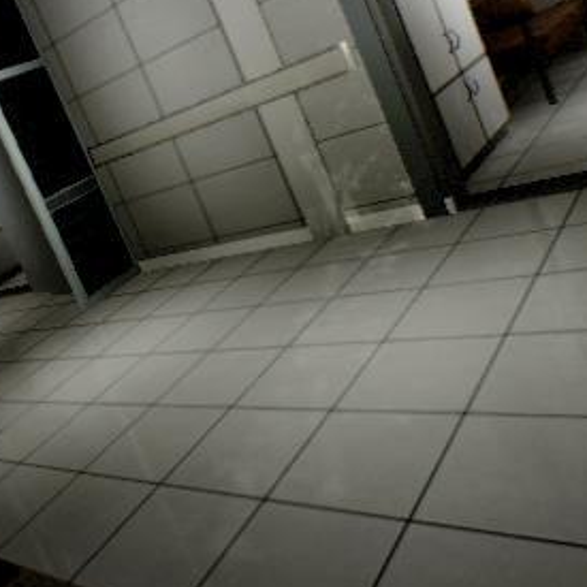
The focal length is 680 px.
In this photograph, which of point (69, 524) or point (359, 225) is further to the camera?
point (359, 225)

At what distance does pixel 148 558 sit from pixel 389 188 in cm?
285

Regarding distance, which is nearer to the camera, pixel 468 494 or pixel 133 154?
pixel 468 494

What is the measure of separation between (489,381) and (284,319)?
136cm

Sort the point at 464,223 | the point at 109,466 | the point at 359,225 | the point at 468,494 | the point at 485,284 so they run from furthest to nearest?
the point at 359,225, the point at 464,223, the point at 485,284, the point at 109,466, the point at 468,494

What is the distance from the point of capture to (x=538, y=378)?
2528mm

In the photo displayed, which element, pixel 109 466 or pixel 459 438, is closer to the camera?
pixel 459 438

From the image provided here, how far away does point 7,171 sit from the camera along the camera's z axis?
568 cm

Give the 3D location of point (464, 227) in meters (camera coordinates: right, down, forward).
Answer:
(0.90, -0.39, 4.07)

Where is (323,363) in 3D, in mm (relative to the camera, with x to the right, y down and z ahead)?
(99, 287, 3140)

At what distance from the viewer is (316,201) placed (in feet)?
15.5

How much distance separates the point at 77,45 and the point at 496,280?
12.0 feet

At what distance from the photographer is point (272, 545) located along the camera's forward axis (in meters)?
2.18

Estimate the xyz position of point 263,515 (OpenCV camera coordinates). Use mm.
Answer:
(-120, 687, 2323)

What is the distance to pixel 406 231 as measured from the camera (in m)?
4.36

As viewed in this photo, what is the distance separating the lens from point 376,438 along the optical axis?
2511 millimetres

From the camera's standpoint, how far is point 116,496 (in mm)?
2708

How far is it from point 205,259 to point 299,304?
1.80 metres

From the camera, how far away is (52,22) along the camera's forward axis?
5071 millimetres

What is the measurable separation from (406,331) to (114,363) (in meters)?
1.80

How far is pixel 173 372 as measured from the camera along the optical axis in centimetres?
363

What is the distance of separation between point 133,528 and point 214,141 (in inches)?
122

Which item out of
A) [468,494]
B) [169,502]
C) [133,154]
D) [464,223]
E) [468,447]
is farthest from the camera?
[133,154]
